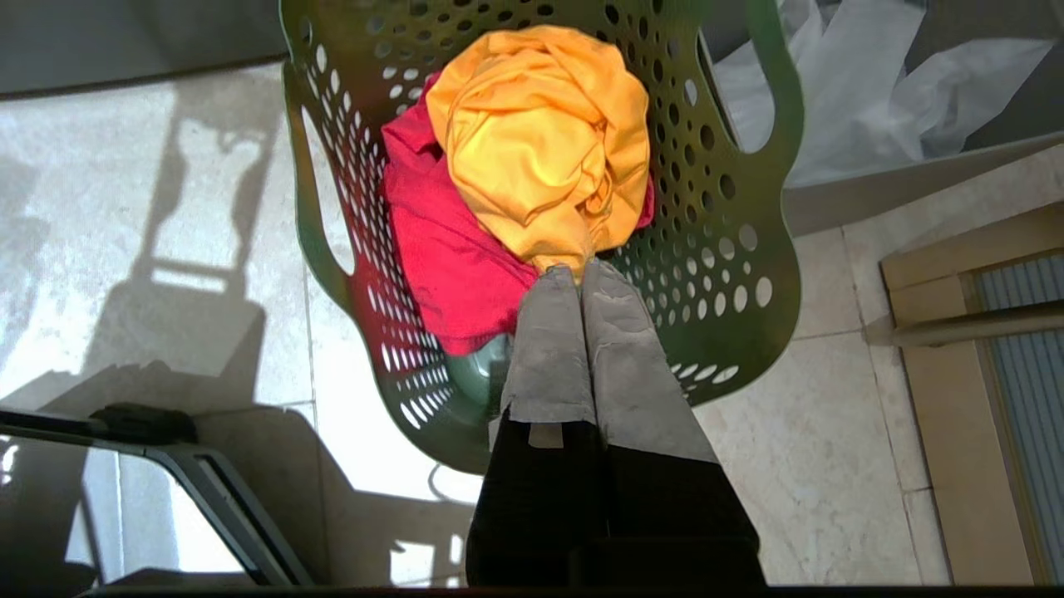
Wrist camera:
The depth of the yellow-orange garment at x=537, y=98 is 0.425 m.
The red-pink garment at x=470, y=279 appears at a camera distance of 0.507 m.
Along the camera's viewing axis, the basket is 0.448 m out.
The yellow-orange garment at x=537, y=98 has a width of 0.166 m.
The estimated distance from the yellow-orange garment at x=537, y=98 to the basket at x=707, y=262 is 0.193 m.
